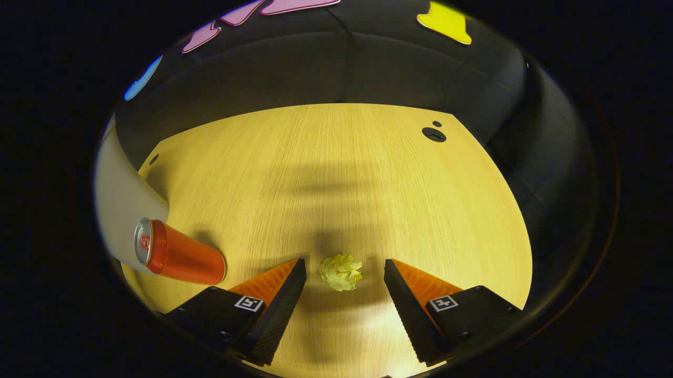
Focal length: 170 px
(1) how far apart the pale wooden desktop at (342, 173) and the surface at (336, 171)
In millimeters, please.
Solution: 8 mm
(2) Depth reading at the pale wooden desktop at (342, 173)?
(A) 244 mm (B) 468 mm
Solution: A
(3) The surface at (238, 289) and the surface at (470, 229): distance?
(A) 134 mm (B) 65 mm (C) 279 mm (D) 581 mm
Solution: C
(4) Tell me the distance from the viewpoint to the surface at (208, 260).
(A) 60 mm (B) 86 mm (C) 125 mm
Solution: C
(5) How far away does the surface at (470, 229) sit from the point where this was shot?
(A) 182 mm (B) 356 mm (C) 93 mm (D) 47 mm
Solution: A
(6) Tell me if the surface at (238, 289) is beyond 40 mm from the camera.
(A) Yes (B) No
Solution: A
